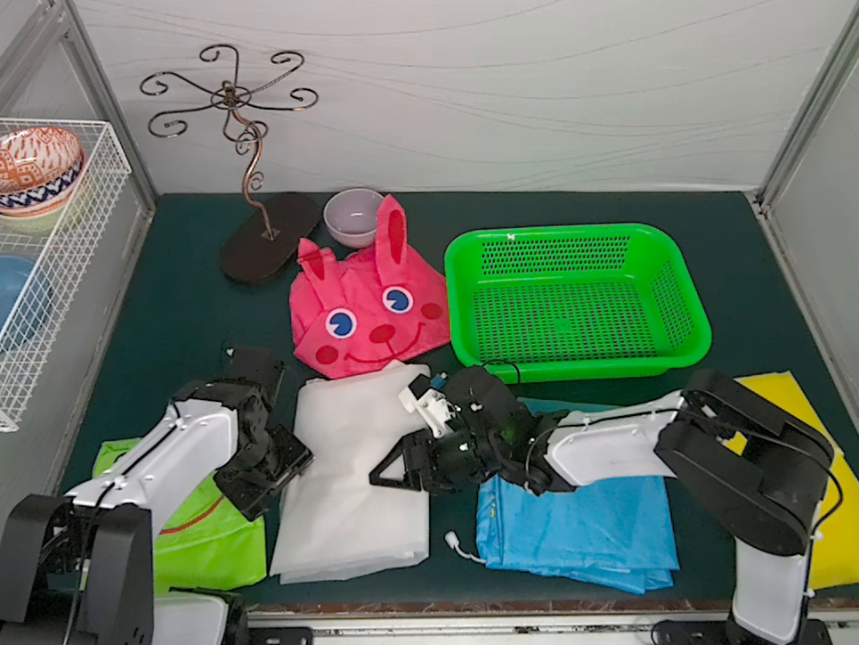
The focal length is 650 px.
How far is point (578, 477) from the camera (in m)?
0.661
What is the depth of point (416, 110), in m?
1.133
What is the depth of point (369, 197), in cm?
116.9
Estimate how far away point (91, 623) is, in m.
0.420
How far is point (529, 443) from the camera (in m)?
0.717
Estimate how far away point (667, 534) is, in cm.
82.8
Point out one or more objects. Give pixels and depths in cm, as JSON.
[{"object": "green plastic basket", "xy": [574, 298], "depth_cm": 108.8}, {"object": "pink bunny raincoat", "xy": [358, 306], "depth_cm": 105.4}, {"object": "orange patterned bowl", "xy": [12, 172], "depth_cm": 74.4}, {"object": "brown metal jewelry stand", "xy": [278, 226], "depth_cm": 116.3}, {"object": "small purple bowl", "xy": [350, 209], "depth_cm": 114.5}]
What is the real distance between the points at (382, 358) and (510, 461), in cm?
33.1
